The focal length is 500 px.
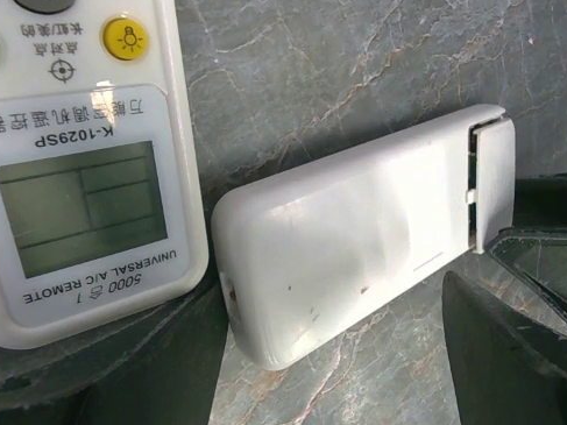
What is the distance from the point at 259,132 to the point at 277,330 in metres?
0.058

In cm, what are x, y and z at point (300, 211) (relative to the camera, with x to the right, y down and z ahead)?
(0.5, 0.0, 14.0)

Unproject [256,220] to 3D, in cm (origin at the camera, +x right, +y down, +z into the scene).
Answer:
(-0.7, 0.2, 13.3)

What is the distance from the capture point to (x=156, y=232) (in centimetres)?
11.5

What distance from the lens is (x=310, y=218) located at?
14.3 centimetres

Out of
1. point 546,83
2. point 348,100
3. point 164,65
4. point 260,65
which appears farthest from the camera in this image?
point 546,83

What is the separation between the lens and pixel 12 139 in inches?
3.75

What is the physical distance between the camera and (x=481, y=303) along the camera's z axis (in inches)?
4.33

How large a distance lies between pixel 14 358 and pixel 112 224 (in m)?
0.047

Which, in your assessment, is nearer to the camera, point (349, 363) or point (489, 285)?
point (349, 363)

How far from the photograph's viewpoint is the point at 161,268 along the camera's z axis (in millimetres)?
118

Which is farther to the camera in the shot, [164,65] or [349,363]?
[349,363]

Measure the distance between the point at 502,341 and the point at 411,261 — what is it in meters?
0.084

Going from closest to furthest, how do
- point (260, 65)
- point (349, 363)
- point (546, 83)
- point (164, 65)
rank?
point (164, 65) → point (260, 65) → point (349, 363) → point (546, 83)

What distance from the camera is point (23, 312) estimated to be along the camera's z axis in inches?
4.11

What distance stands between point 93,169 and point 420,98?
124 mm

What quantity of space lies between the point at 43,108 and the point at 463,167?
0.137 meters

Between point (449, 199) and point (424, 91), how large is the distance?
0.042 m

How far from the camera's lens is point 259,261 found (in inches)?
5.37

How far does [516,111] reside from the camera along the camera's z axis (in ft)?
0.724

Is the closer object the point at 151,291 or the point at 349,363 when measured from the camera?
the point at 151,291

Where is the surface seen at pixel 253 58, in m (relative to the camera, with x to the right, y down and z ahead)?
(-0.008, -0.043, 0.143)

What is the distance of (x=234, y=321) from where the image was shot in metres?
0.147
